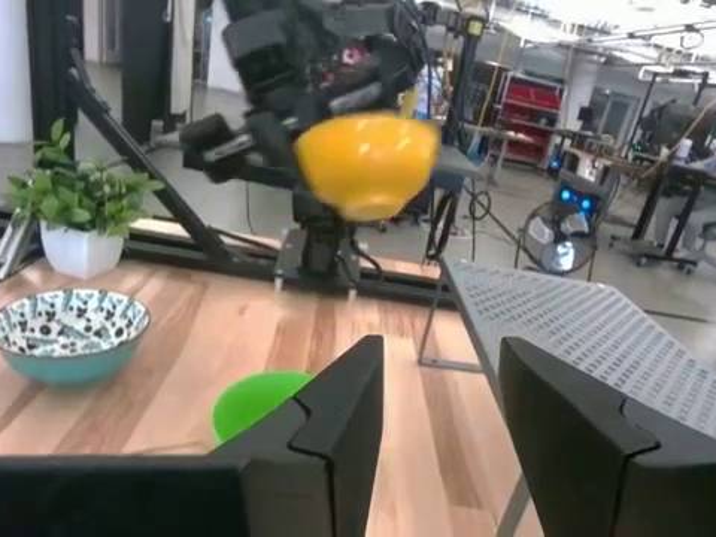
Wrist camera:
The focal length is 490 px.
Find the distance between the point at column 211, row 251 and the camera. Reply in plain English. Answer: Looks like 71.8 cm.
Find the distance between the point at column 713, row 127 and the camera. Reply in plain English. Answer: Looks like 393.0 cm.
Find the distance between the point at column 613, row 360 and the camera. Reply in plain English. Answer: Looks like 37.9 cm.
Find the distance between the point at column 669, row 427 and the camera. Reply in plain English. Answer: Looks like 6.2 cm.
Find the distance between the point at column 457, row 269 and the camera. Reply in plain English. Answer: Looks like 52.0 cm.
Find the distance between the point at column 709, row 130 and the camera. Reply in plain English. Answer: Looks like 393.3 cm.
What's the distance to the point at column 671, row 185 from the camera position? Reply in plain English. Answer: Roughly 401.1 cm.
